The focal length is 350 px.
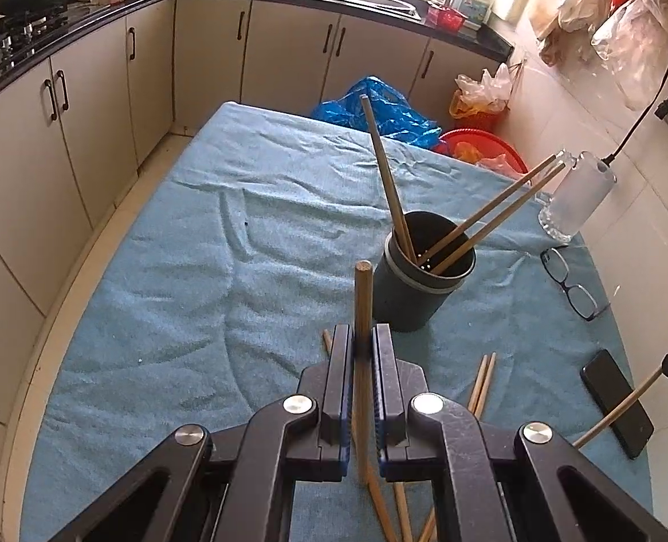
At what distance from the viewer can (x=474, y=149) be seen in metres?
0.94

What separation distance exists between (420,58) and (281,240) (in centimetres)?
121.8

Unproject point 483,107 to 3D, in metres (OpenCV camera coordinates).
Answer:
(0.534, -0.583, 1.085)

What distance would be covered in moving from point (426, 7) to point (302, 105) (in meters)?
0.80

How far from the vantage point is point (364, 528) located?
23.2 cm

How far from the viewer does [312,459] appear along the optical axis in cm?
6.8

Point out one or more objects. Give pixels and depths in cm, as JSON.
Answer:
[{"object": "dark holder", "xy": [426, 282], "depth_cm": 28.9}]

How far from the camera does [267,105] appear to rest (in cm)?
145.2

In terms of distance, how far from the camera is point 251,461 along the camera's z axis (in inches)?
2.41

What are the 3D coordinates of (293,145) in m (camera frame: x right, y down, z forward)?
(-0.064, -0.192, 0.515)

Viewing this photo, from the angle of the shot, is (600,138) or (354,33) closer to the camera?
(600,138)

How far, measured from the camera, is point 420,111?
139.5 centimetres

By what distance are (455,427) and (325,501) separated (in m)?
0.23

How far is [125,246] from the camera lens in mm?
342

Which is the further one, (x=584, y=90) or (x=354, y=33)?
(x=354, y=33)

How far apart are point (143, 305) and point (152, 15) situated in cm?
128.5

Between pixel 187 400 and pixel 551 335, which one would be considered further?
pixel 551 335

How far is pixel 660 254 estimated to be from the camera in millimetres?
450
